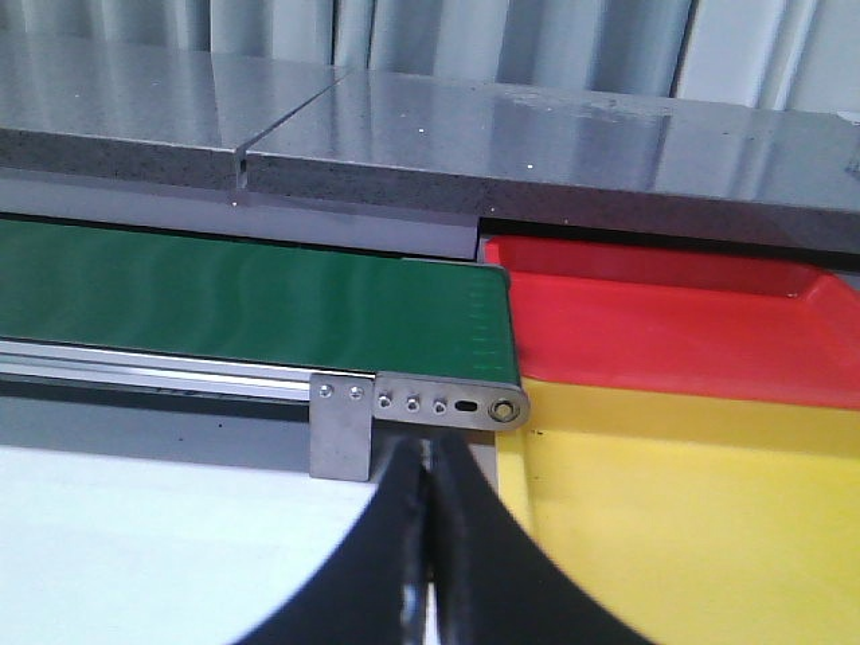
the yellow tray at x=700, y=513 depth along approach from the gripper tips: 0.203 meters
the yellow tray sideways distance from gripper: right 0.144 meters
